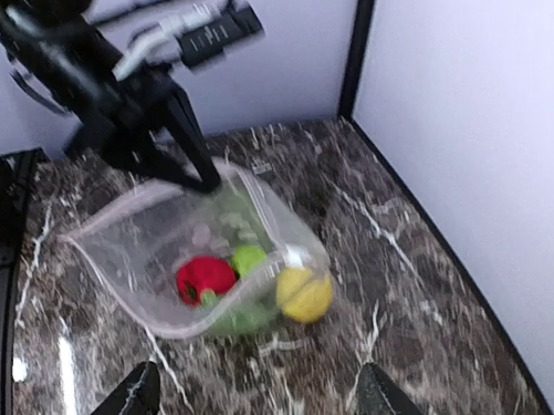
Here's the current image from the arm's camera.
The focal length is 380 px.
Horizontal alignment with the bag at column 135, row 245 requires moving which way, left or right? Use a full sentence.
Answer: With the gripper as reference, the bag at column 135, row 245 sits to the left.
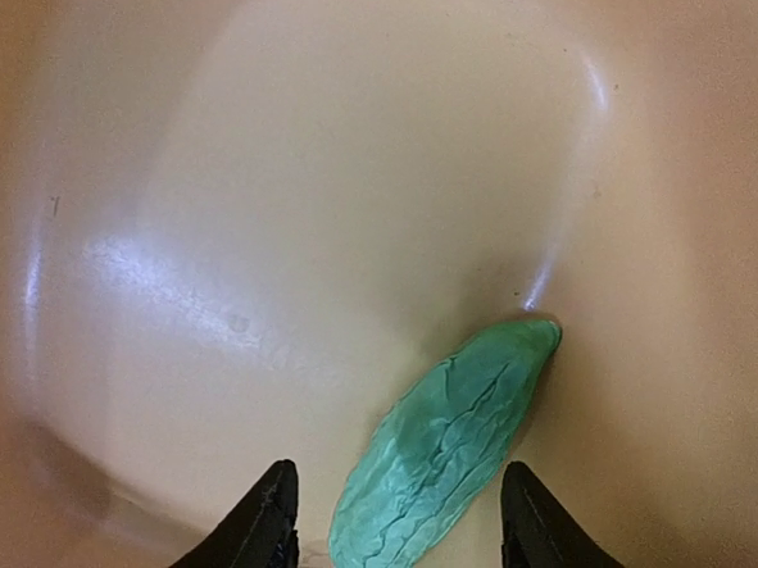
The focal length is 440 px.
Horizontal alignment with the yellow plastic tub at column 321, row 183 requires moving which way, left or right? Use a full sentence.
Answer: With the gripper as reference, the yellow plastic tub at column 321, row 183 sits to the left.
